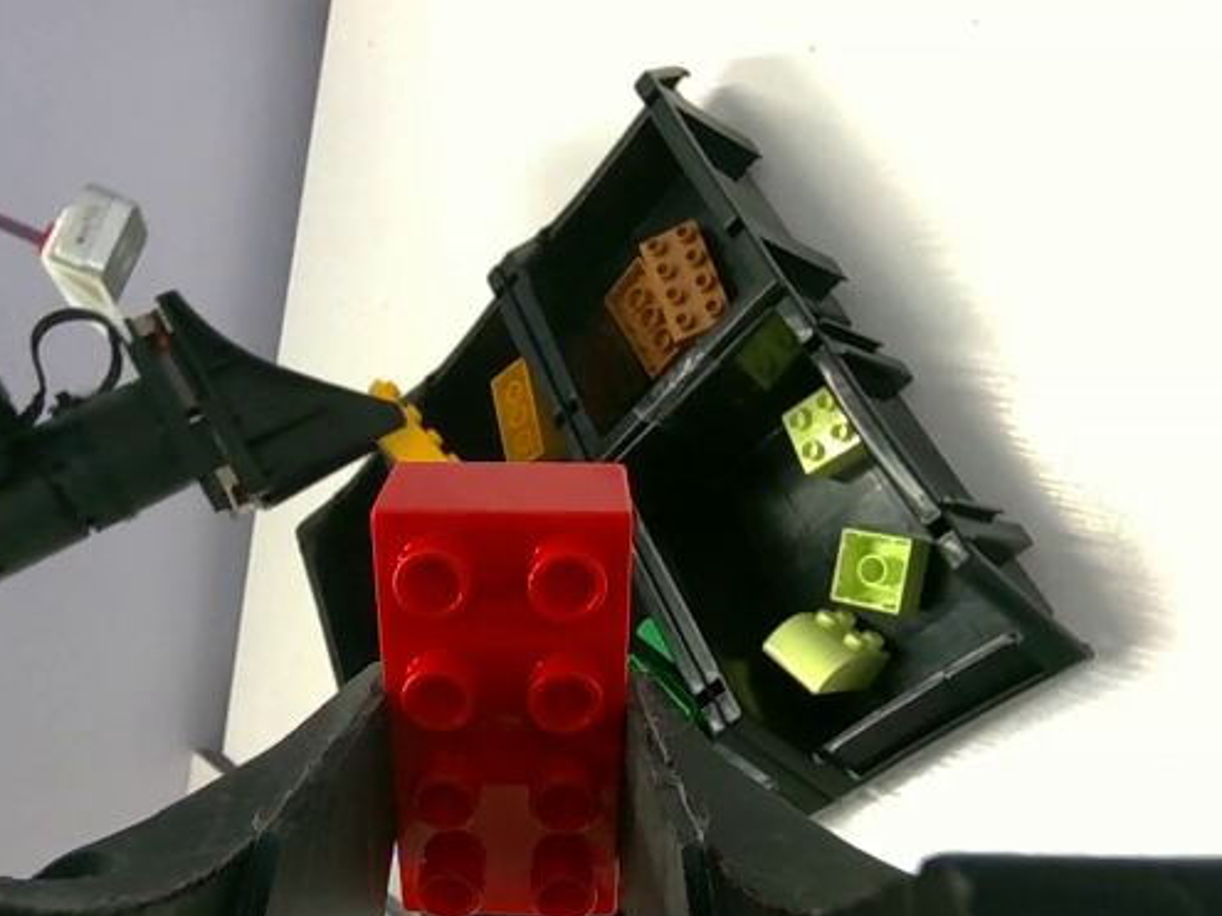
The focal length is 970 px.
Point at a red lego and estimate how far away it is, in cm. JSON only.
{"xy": [502, 559], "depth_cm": 12.6}
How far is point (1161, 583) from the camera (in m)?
0.352
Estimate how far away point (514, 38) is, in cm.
62.6
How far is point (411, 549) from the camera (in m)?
0.124
